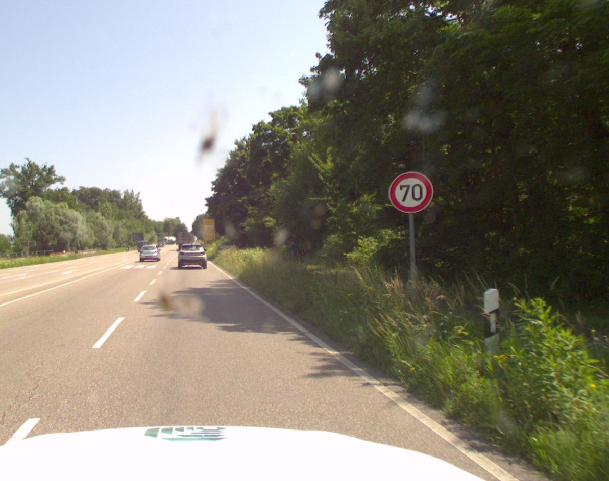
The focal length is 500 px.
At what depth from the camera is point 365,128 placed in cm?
1256

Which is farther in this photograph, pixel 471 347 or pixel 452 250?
pixel 452 250

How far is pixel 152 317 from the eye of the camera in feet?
33.3

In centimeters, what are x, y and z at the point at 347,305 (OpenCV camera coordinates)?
(63, 112, 903)

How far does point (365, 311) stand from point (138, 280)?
16.2 metres

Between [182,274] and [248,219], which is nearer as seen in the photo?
[182,274]

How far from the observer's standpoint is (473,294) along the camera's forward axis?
55.2 feet

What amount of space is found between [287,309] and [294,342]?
376 cm

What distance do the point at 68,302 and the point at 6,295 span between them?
4035 mm

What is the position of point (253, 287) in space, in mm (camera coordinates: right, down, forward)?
(-1872, 1598, 17077)

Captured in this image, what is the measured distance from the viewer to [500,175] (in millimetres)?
19753

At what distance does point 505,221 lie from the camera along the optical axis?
22.9 meters

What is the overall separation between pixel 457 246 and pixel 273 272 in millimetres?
7686

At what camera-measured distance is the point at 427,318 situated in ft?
20.8

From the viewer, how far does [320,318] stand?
9.11m

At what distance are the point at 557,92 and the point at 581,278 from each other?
7552mm

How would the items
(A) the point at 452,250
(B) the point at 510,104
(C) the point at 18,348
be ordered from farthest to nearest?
(A) the point at 452,250 > (B) the point at 510,104 > (C) the point at 18,348

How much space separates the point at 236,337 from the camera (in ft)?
26.7

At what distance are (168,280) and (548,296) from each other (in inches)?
524

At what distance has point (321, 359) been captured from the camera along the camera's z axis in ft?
22.6

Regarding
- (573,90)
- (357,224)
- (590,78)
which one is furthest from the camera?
(357,224)

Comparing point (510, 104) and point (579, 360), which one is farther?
point (510, 104)

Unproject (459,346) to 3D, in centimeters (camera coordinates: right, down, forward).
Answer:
(142, 104, 544)
